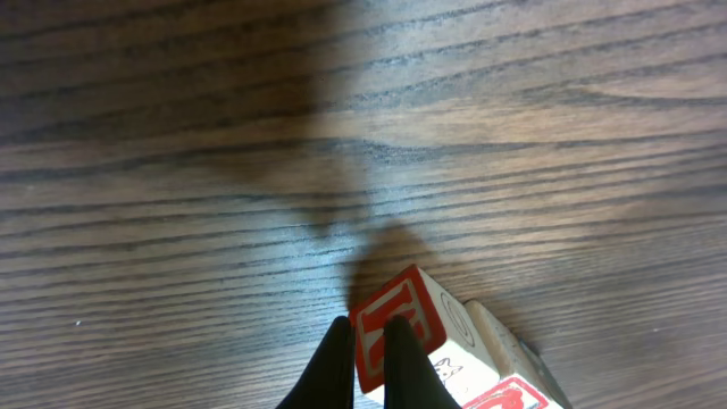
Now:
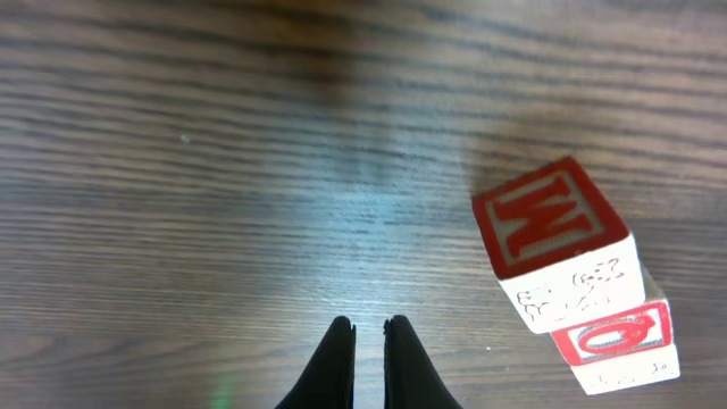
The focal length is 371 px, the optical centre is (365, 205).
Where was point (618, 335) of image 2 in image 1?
[500, 407]
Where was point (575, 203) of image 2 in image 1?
[414, 310]
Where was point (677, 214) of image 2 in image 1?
[530, 282]
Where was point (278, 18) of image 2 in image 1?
[129, 226]
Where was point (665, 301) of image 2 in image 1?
[516, 375]
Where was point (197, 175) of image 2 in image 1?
[99, 347]
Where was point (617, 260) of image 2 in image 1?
[448, 359]
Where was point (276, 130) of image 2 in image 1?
[157, 299]
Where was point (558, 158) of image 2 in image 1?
[404, 268]
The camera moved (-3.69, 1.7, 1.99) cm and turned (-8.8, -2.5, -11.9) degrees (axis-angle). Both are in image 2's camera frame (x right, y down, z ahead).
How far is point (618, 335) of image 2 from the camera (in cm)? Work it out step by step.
Match in image 1: (500, 407)
Lens distortion: small
With the camera's turn undone = (500, 407) rotated by (8.8, 2.5, 11.9) degrees = (471, 364)
Parallax in x = 471 - 618 = -147 px
Pixels from centre = 471 - 365 = 106 px
Depth = (focal length * move right - pixels from centre * move ahead) / parallax = (371 * (-3.69) - 106 * 1.99) / (-147) = (-1368.99 - 210.94) / (-147) = -1579.93 / (-147) = 10.7 cm
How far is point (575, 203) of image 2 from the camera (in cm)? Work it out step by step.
Match in image 1: (414, 310)
Lens distortion: small
With the camera's turn undone = (414, 310) rotated by (8.8, 2.5, 11.9) degrees = (412, 261)
Parallax in x = 412 - 575 = -163 px
Pixels from centre = 412 - 365 = 47 px
Depth = (focal length * move right - pixels from centre * move ahead) / parallax = (371 * (-3.69) - 47 * 1.99) / (-163) = (-1368.99 - 93.53) / (-163) = -1462.52 / (-163) = 9.0 cm
